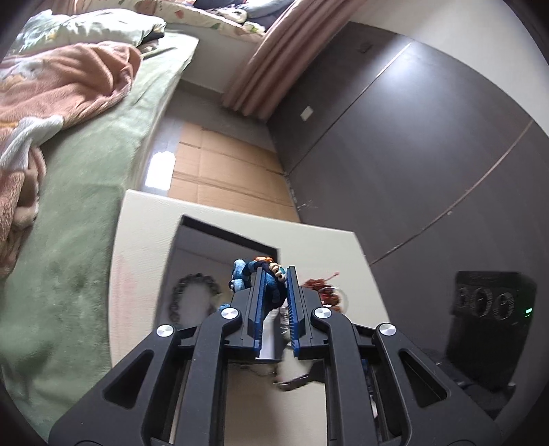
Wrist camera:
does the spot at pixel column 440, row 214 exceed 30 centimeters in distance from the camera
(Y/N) Y
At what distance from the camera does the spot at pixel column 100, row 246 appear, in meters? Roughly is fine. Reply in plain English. The z-distance from the camera to the spot at pixel column 100, row 246 is 0.16 meters.
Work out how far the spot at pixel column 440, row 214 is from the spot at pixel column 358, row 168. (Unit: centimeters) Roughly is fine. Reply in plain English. As the crow flies, the spot at pixel column 440, row 214 to the spot at pixel column 358, row 168 is 44 centimeters.
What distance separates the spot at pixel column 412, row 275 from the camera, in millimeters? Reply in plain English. The spot at pixel column 412, row 275 has a depth from the camera of 617 millimeters.
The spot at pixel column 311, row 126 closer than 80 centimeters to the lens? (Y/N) N
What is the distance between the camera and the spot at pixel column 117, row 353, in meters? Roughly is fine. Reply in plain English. The spot at pixel column 117, row 353 has a depth from the camera of 0.11 meters.
